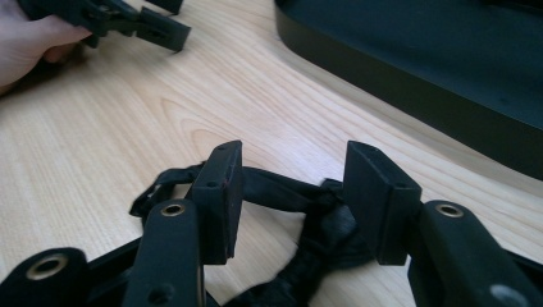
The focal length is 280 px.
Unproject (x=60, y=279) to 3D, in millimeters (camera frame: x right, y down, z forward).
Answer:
(-39, 23, 51)

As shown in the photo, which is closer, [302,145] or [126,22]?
[302,145]

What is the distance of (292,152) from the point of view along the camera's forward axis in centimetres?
16.8

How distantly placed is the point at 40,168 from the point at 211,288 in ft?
0.491

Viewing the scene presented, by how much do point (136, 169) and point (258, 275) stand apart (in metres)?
0.103

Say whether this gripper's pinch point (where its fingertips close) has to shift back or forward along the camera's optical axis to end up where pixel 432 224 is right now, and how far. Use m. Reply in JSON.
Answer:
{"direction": "back", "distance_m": 0.049}

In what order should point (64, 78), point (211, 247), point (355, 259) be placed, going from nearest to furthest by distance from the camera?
point (211, 247) → point (355, 259) → point (64, 78)

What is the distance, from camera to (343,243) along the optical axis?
12.1 cm

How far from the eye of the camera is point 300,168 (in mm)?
161

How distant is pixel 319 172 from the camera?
15.8cm

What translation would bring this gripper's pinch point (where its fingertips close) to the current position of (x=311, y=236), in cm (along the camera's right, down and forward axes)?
(0.9, 3.0, 1.2)

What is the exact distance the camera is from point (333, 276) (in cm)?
12.5

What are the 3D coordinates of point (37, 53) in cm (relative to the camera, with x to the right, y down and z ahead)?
(-18.0, -7.8, 21.4)

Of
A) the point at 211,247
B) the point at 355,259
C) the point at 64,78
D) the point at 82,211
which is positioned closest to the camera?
the point at 211,247

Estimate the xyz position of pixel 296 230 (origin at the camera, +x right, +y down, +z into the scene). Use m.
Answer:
(0.013, 0.039, 0.140)

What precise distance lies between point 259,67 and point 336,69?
0.197 ft

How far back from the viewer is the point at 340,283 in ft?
0.405

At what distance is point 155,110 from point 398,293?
0.188m

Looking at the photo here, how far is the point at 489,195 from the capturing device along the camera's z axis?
0.138 m

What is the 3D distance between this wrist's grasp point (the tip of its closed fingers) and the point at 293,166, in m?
0.050

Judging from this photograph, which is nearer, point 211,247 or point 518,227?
point 211,247

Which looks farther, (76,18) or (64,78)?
(64,78)

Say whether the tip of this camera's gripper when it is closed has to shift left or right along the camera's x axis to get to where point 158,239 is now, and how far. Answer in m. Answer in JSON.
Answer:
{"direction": "left", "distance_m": 0.033}

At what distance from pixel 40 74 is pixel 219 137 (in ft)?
0.655

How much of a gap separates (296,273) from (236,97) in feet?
0.423

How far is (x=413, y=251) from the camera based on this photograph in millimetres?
71

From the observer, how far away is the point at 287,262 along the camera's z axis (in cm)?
13.2
